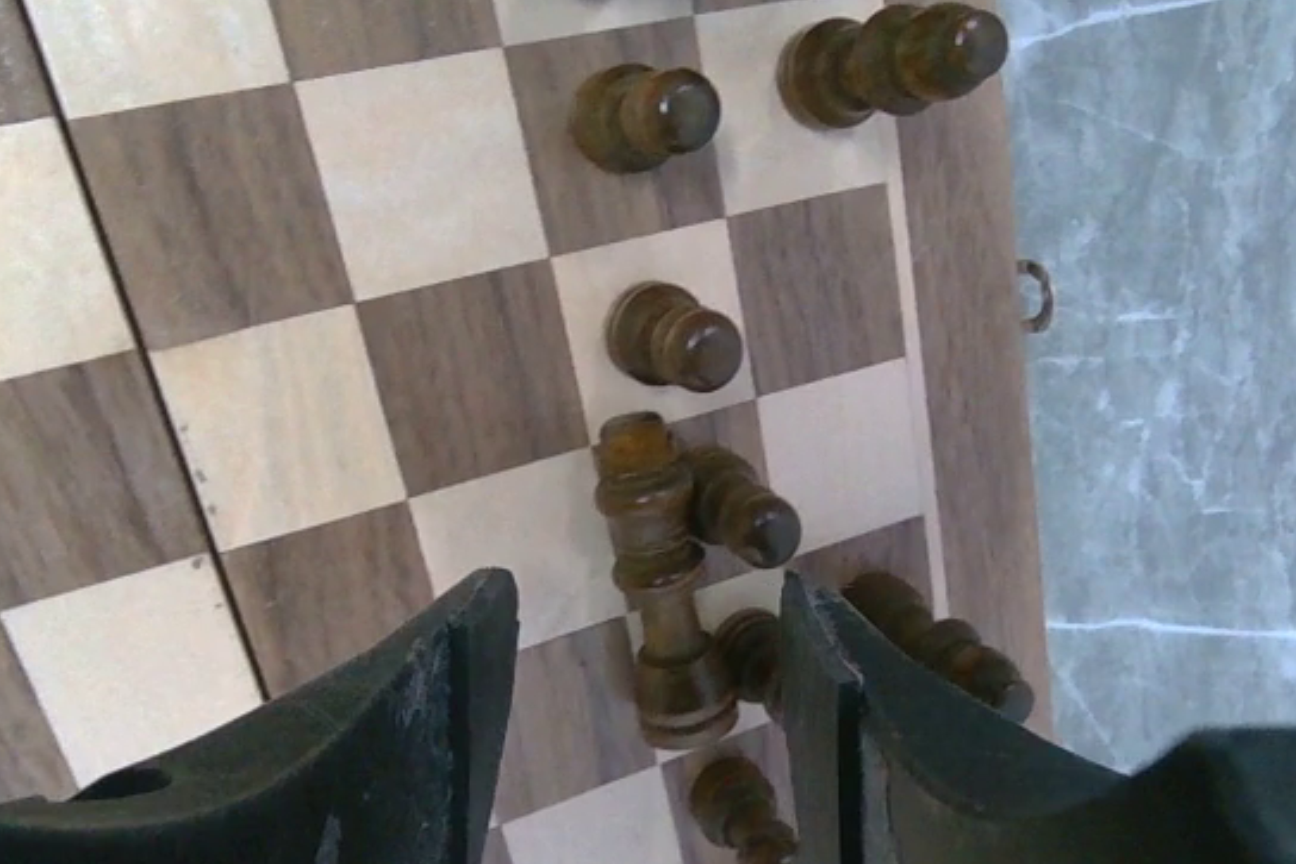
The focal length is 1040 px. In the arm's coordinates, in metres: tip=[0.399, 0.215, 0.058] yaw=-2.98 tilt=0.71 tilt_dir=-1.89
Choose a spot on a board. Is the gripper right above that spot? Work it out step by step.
Board: pixel (151, 246)
Spot straight below the gripper: (616, 564)
Gap right in the image ≈ -0.061 m
Gap up in the image ≈ 0.049 m
Image right, in the arm's axes = (cos(yaw), sin(yaw)) = (cos(-2.98), sin(-2.98)) = (-0.987, -0.161)
Image up, in the arm's axes = (-sin(yaw), cos(yaw)) = (0.161, -0.987)
Move = gap right × image right + gap up × image up = -0.061 × (-0.987, -0.161) + 0.049 × (0.161, -0.987) = (0.068, -0.039) m
Goal = tip + move = (0.399, 0.215) + (0.068, -0.039) = (0.467, 0.176) m
Distance to move = √(0.068² + (-0.039)²) = 0.078 m
Lined up (within 0.02 m)? 0.078 ≥ 0.02, so no
